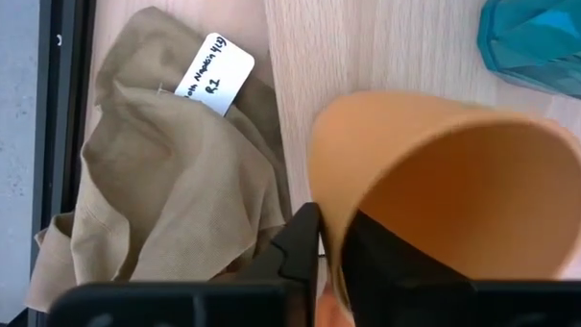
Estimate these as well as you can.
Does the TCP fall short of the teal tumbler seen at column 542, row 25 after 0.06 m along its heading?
no
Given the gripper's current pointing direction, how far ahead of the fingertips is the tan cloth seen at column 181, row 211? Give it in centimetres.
3.5 cm
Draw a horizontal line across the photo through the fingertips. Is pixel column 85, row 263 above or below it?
below
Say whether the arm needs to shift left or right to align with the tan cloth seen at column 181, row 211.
left
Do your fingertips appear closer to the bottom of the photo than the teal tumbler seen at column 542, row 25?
yes
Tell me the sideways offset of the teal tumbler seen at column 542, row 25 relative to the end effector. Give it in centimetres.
right: 8.4 cm
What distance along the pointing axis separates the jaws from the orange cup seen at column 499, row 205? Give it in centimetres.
0.6 cm
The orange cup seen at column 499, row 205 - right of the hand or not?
yes
